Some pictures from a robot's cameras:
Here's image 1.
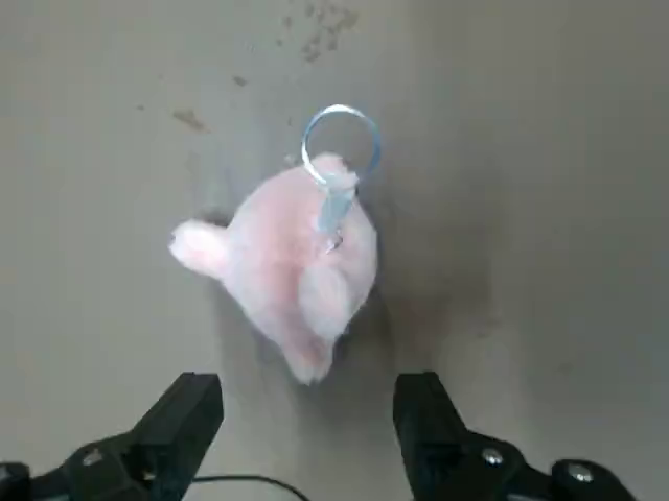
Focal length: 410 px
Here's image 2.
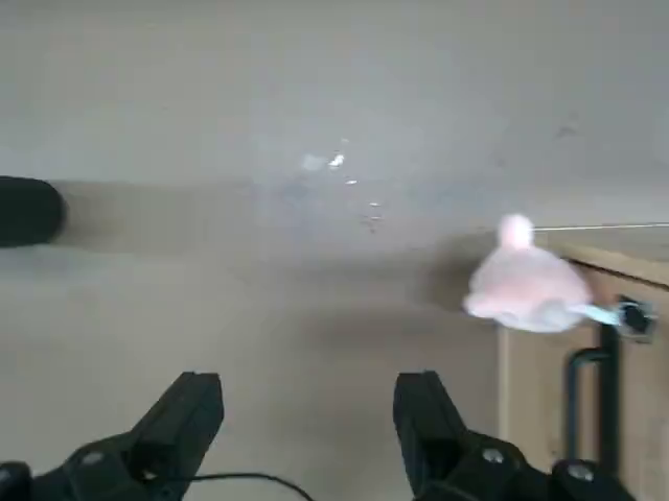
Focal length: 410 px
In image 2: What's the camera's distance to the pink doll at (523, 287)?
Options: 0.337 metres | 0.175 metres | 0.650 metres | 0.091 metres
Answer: 0.337 metres
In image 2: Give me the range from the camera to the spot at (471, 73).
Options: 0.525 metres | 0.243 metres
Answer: 0.525 metres
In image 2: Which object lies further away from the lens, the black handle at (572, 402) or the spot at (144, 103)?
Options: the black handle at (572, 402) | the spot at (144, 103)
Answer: the spot at (144, 103)
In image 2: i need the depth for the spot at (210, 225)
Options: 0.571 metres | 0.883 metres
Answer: 0.571 metres
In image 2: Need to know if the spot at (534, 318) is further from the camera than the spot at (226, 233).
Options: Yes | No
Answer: No
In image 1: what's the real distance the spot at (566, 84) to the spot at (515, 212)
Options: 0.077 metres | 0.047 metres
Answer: 0.077 metres
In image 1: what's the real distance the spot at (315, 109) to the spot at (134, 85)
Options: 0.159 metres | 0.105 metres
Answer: 0.105 metres
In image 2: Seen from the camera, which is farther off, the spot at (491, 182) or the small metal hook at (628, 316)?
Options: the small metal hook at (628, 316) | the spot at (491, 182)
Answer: the spot at (491, 182)
